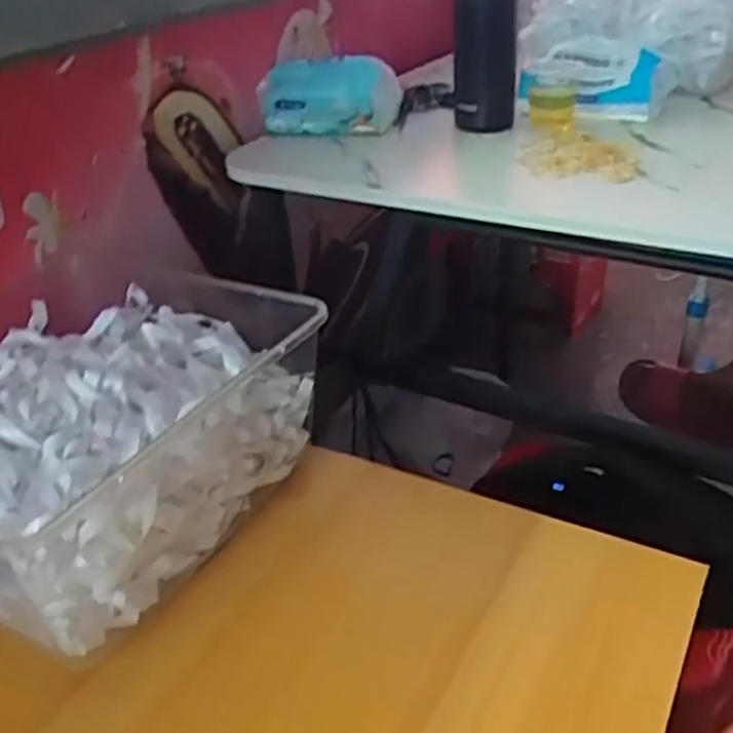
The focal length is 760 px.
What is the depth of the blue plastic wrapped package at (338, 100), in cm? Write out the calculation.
Edges: (256, 93), (403, 90)
Real span ≈ 15.5 cm
Span in the image = √((403 - 256)² + (93 - 90)²) = 147 px
Depth = focal length · real span / span in the image = 760 · 15.5 / 147 = 80.1 cm
